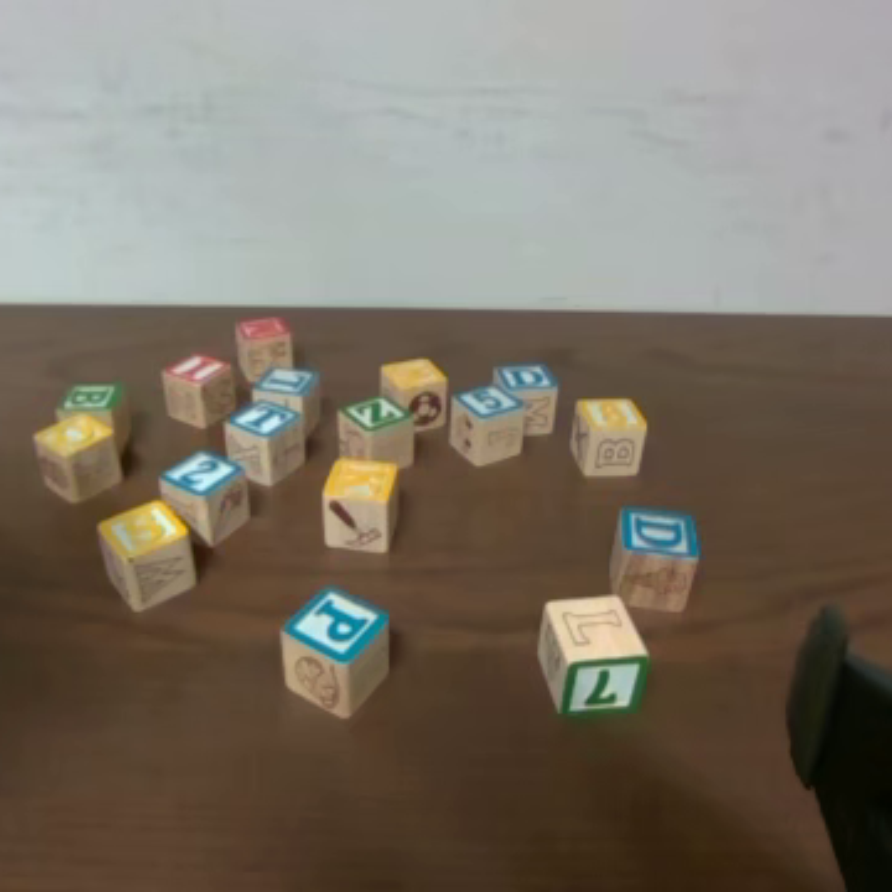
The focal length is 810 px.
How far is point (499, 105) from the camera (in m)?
0.550
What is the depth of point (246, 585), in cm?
35.9
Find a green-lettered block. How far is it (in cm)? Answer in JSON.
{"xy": [593, 657], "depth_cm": 28.3}
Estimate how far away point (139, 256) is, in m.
0.612
